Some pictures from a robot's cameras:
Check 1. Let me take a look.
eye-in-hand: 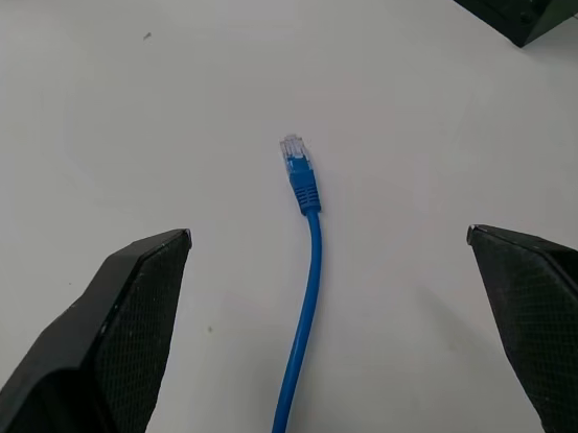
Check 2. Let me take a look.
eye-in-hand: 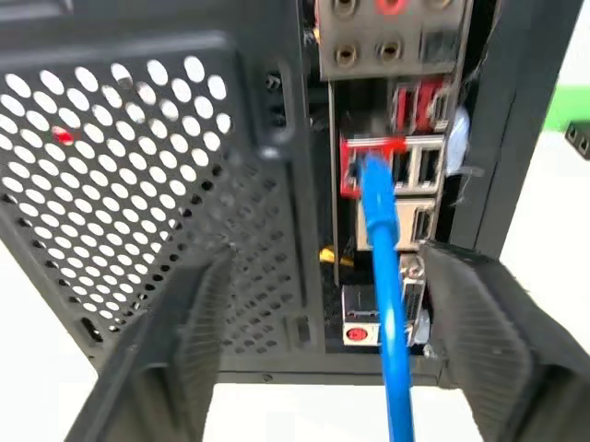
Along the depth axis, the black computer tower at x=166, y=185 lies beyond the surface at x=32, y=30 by 28 millimeters.
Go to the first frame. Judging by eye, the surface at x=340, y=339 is 153 millimeters from the camera.
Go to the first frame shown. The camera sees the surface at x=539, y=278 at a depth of 75 millimeters.
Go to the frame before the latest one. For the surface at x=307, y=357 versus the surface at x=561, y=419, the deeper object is the surface at x=307, y=357.
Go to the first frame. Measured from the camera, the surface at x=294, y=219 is 184 millimeters away.
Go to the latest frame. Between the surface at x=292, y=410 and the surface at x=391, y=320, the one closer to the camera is the surface at x=391, y=320.
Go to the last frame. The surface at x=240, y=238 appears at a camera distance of 137 millimeters.
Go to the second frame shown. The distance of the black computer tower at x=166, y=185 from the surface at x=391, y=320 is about 86 millimeters.
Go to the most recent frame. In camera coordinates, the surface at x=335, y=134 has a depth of 115 millimeters.
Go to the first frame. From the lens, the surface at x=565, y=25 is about 267 millimeters away.
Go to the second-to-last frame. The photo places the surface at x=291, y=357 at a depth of 144 millimeters.
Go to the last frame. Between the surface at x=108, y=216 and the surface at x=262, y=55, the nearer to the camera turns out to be the surface at x=262, y=55.
